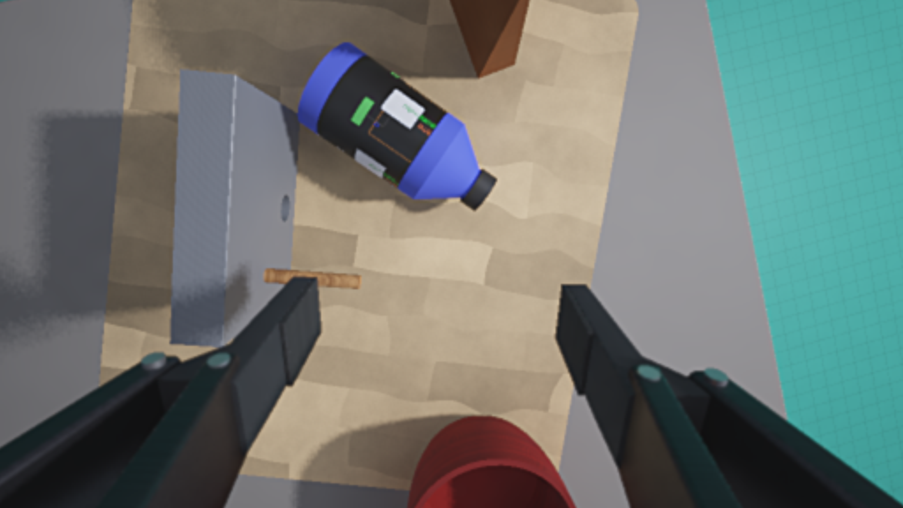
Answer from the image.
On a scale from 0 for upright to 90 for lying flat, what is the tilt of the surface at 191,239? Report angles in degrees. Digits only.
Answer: 90
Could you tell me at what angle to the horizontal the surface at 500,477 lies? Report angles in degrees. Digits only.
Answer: 0
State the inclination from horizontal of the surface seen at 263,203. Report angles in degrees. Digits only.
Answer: 90
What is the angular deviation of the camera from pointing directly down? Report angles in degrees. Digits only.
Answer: 10
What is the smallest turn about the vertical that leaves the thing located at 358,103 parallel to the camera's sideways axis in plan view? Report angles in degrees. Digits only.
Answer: 35
